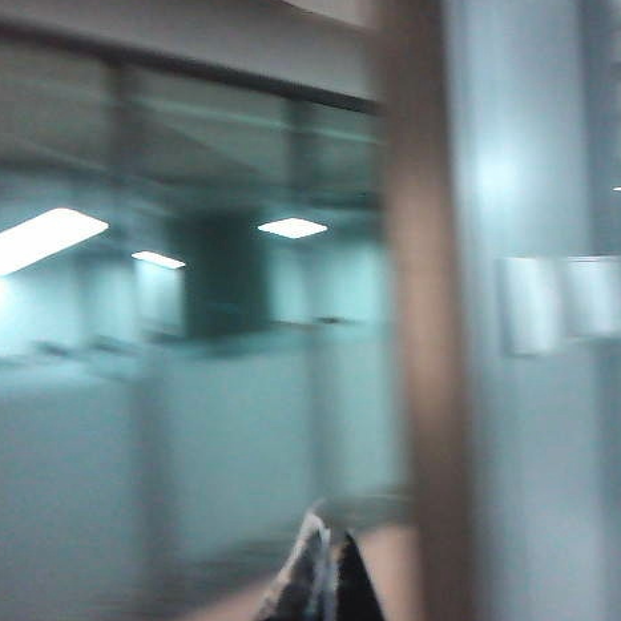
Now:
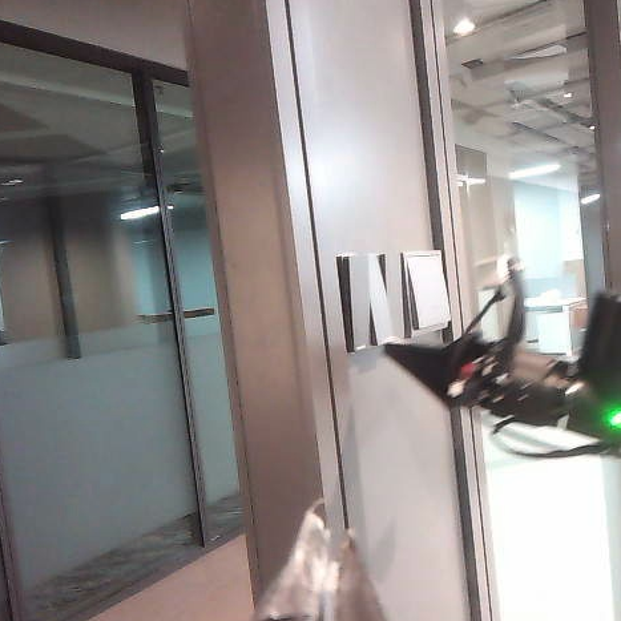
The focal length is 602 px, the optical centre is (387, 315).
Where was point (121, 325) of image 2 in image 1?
[266, 330]
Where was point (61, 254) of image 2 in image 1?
[214, 264]
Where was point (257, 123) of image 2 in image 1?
[429, 130]
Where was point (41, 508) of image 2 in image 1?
[191, 495]
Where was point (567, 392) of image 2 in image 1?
moved
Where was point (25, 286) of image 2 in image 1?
[187, 292]
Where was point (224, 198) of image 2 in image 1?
[394, 203]
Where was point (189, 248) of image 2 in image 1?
[326, 259]
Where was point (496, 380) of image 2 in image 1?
moved
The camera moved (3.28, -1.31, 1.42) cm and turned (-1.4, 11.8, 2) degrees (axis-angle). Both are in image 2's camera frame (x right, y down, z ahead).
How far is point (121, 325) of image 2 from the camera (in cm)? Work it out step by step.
In image 1: (266, 330)
Lens distortion: small
Corrected for the turn = (266, 330) rotated by (1.4, -11.8, -2) degrees = (130, 322)
Shift in x = 130 - 121 = 9 px, too small to triangulate
Depth by eye: about 316.2 cm
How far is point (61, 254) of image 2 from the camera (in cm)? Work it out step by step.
In image 1: (214, 264)
Lens distortion: small
Corrected for the turn = (214, 264) rotated by (1.4, -11.8, -2) degrees = (66, 253)
Shift in x = 66 - 61 = 5 px, too small to triangulate
Depth by eye: about 295.1 cm
